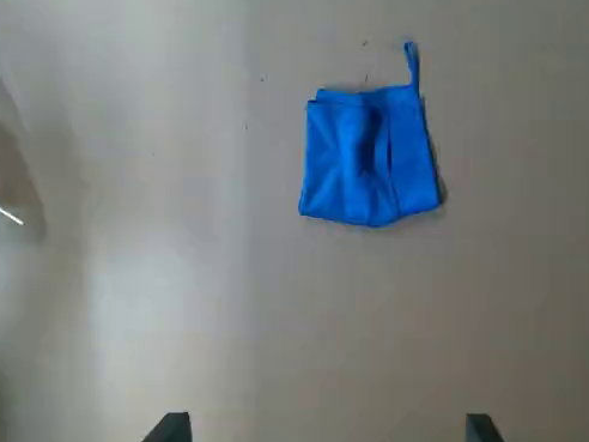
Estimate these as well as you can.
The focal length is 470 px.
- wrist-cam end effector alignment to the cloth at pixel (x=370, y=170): Right: 22 mm and up: 108 mm.
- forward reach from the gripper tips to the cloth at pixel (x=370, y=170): 391 mm.
